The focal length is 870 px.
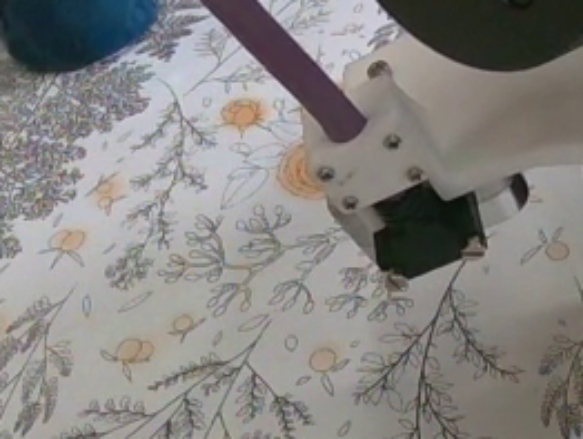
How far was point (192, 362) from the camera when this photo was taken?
29.4 cm

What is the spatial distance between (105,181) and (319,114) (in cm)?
23.4

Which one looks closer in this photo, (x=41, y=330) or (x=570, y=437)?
(x=570, y=437)

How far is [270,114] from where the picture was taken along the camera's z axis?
1.258ft

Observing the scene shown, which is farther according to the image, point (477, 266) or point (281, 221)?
point (281, 221)

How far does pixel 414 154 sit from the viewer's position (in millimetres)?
164

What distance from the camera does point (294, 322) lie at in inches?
11.70

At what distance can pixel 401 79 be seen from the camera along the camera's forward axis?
0.181 metres

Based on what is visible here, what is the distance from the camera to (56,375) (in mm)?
303

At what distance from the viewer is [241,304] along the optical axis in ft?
1.010

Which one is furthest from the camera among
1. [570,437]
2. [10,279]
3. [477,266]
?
[10,279]

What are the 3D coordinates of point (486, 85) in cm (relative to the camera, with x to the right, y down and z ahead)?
(4.0, -2.7, 17.6)

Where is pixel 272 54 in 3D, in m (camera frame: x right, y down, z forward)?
(-0.003, -0.027, 0.147)

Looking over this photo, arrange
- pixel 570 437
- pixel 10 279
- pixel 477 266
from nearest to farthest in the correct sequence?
pixel 570 437
pixel 477 266
pixel 10 279

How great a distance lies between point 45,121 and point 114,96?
0.109 ft

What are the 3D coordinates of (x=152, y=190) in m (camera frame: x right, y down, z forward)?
(-0.056, -0.011, 0.363)

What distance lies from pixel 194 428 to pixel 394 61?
5.64 inches

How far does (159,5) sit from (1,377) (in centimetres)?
22.9

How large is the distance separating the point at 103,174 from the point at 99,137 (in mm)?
28

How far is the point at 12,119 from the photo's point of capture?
0.423 m

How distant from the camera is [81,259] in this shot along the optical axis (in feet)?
1.123

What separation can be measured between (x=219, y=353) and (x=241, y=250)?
0.154 feet
